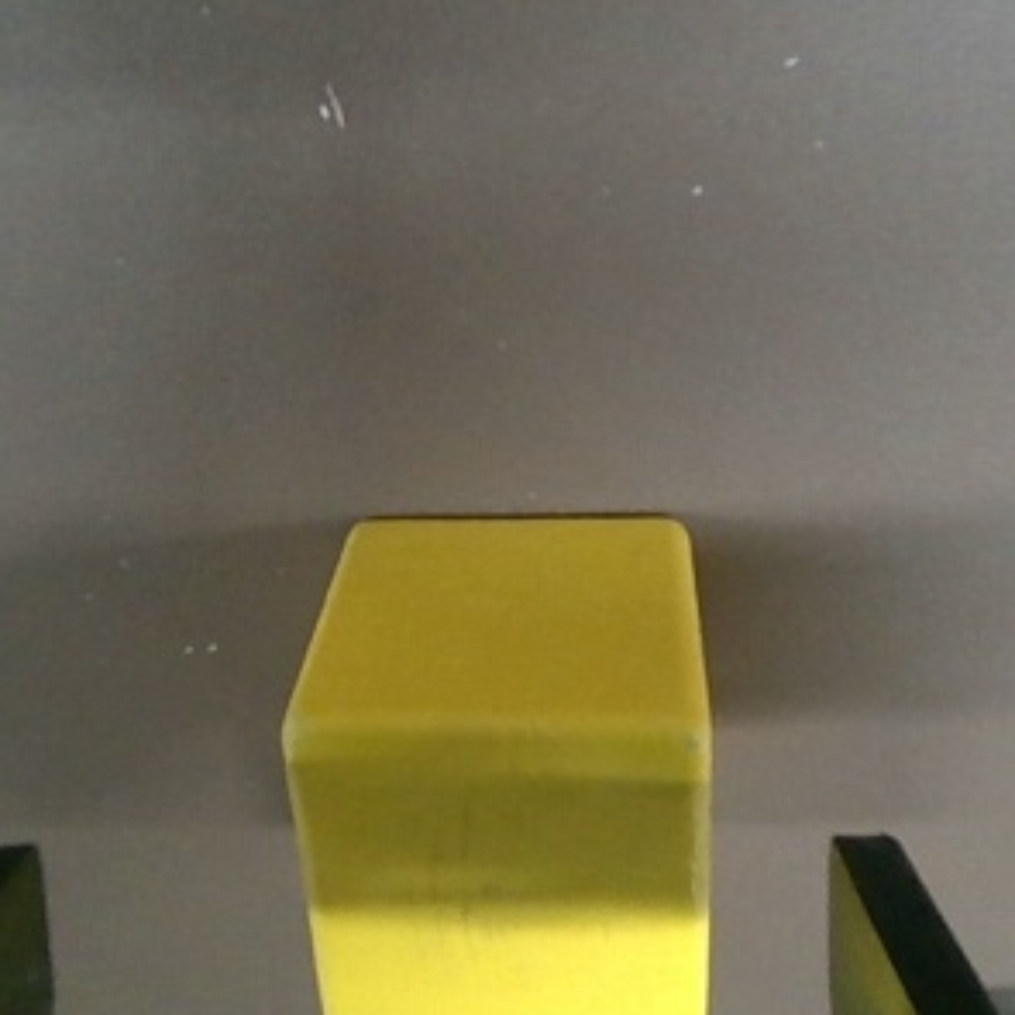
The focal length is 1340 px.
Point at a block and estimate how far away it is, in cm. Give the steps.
Location: (504, 772)
Endpoints: (287, 777), (710, 777)
Size in the image = 710 − 287 = 423 px
Physical size ≈ 4.8 cm
Depth = focal length × physical size ÷ size in the image = 1340 × 4.8 ÷ 423 = 15.2 cm
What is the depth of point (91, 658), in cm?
21.2
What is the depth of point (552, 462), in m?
0.20
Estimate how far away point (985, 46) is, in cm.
16.9
